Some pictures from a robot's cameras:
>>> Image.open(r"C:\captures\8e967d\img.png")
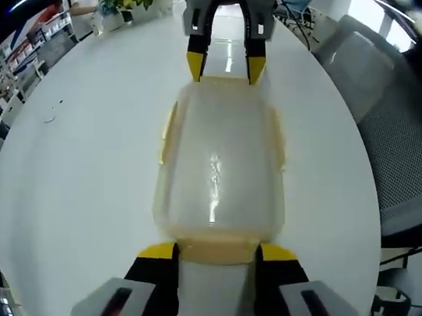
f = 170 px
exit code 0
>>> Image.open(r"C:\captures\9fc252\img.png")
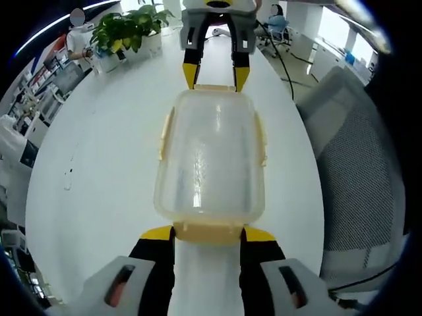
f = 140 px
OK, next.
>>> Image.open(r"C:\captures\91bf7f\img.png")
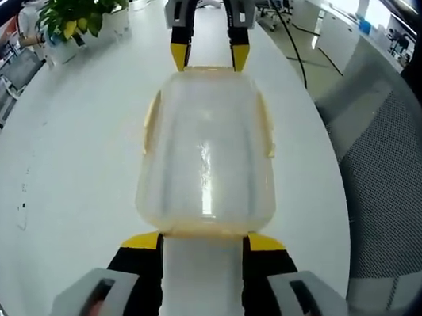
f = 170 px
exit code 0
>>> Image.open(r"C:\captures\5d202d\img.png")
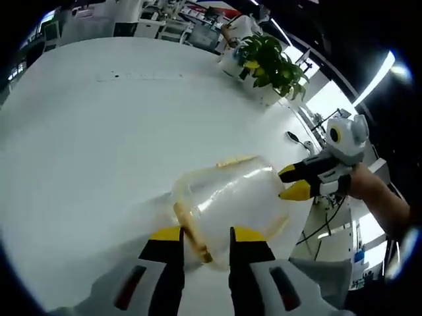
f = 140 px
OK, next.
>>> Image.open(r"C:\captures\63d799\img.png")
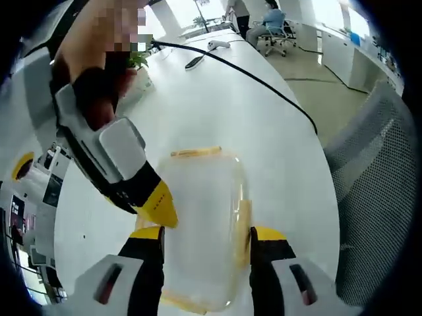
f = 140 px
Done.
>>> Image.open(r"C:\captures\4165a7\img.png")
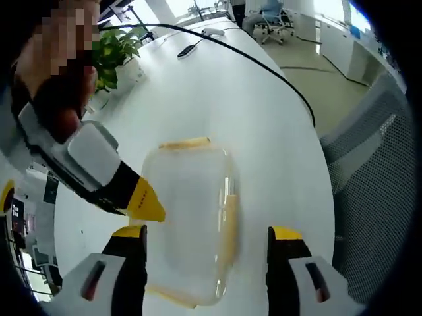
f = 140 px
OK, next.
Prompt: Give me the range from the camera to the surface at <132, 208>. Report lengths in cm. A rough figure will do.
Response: 7 centimetres

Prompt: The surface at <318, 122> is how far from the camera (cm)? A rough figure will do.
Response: 97 centimetres

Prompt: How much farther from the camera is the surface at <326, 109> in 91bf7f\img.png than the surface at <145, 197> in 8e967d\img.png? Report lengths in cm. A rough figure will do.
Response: 10 centimetres

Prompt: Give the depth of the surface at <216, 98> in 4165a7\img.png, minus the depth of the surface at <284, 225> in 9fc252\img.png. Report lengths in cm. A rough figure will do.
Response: 9 centimetres

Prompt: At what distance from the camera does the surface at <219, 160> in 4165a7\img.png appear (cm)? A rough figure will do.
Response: 22 centimetres

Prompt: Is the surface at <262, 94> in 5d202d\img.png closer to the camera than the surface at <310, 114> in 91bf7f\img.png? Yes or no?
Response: No

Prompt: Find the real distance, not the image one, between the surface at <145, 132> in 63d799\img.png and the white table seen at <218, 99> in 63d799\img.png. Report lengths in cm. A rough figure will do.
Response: 21 centimetres

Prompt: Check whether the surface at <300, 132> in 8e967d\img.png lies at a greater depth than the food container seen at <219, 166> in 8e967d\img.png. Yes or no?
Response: Yes

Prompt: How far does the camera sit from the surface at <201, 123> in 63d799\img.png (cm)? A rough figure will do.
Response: 29 centimetres

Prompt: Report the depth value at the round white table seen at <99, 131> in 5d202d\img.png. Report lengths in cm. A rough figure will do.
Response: 17 centimetres

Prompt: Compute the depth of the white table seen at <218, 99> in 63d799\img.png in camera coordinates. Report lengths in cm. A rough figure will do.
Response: 32 centimetres

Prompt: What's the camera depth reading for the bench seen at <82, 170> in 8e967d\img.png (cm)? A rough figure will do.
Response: 16 centimetres

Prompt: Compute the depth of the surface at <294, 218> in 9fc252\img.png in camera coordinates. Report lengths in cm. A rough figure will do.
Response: 18 centimetres

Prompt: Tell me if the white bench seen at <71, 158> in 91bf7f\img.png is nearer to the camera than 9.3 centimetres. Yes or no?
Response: No

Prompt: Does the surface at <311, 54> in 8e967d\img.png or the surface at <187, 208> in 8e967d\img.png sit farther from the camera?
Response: The surface at <311, 54> in 8e967d\img.png

